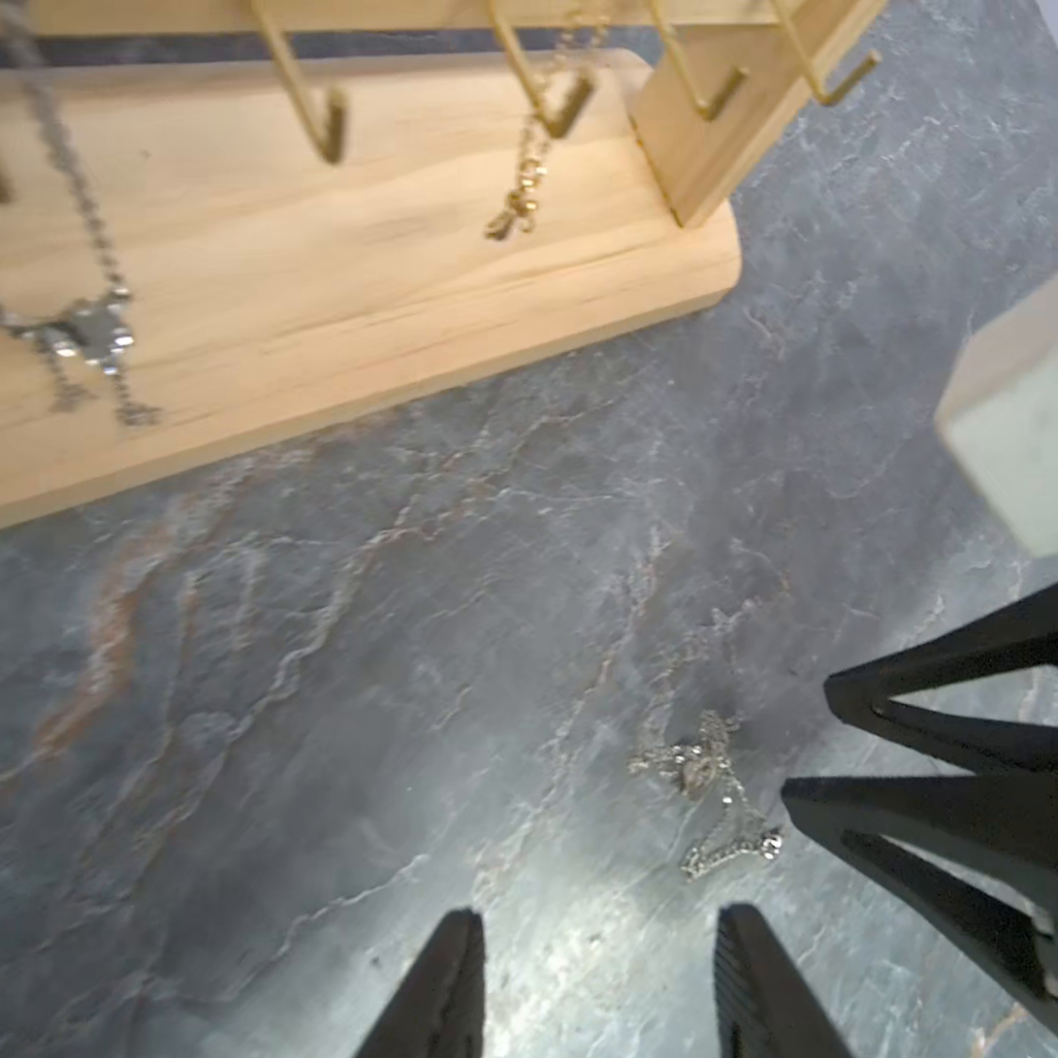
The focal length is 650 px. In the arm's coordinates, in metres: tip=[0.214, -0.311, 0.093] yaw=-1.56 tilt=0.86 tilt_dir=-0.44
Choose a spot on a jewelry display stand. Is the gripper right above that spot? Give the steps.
Jewelry display stand: at (306, 302)
Going straight down, the gripper lands at: (449, 875)
Gap right in the image ≈ -0.048 m
Gap up in the image ≈ 0.130 m
Image right, in the arm's axes = (cos(yaw), sin(yaw)) = (cos(-1.56), sin(-1.56)) = (0.011, -1.000)
Image up, in the arm's axes = (-sin(yaw), cos(yaw)) = (1.000, 0.011)
Move = gap right * image right + gap up * image up = -0.048 * (0.011, -1.000) + 0.130 * (1.000, 0.011) = (0.129, 0.049) m
Target = tip + move = (0.214, -0.311) + (0.129, 0.049) = (0.343, -0.262) m
Distance to move = sqrt(0.129^2 + 0.049^2) = 0.138 m
Lined up (within 0.02 m)? 0.138 >= 0.02, so no
